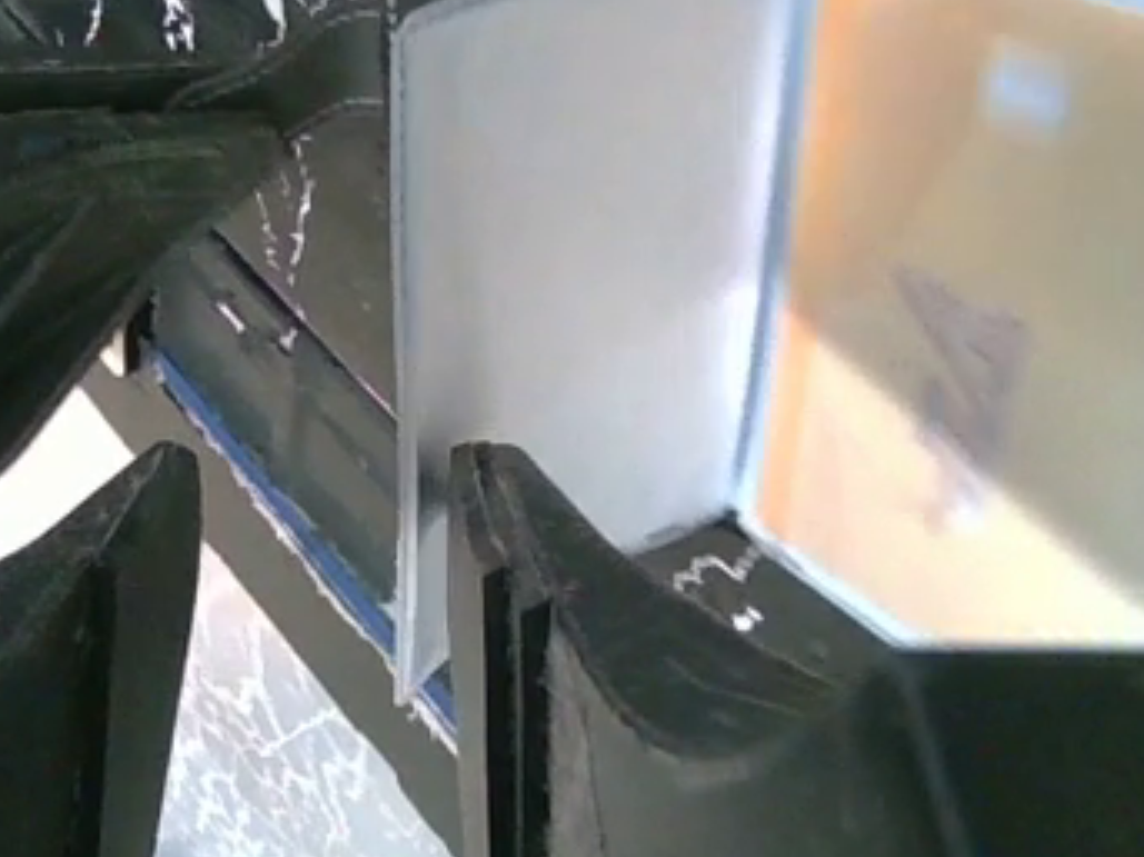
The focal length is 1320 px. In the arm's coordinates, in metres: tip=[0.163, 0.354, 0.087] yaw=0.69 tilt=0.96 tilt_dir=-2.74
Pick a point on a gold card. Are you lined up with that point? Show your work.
Gold card: pixel (1068, 201)
Going straight down, the gripper lands at: (501, 370)
Gap right in the image ~ 0.043 m
Gap up in the image ~ 0.035 m
Image right, in the arm's axes = (cos(yaw), sin(yaw)) = (cos(0.69), sin(0.69)) = (0.771, 0.637)
Image up, in the arm's axes = (-sin(yaw), cos(yaw)) = (-0.637, 0.771)
Move = gap right * image right + gap up * image up = 0.043 * (0.771, 0.637) + 0.035 * (-0.637, 0.771) = (0.011, 0.054) m
New position = tip + move = (0.163, 0.354) + (0.011, 0.054) = (0.174, 0.408) m
Distance to move = sqrt(0.011**2 + 0.054**2) = 0.055 m
Lined up (within 0.02 m)? 0.055 >= 0.02, so no
